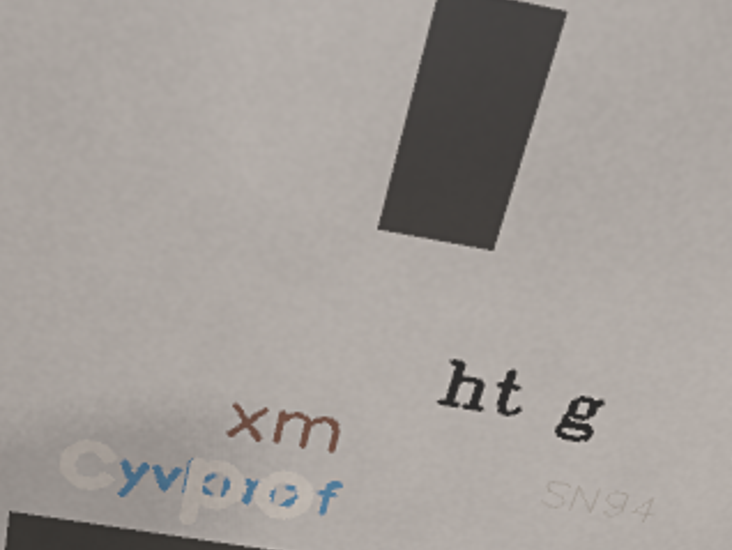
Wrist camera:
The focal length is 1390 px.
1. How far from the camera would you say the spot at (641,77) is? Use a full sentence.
The depth of the spot at (641,77) is 0.104 m.
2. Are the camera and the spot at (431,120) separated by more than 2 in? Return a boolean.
true
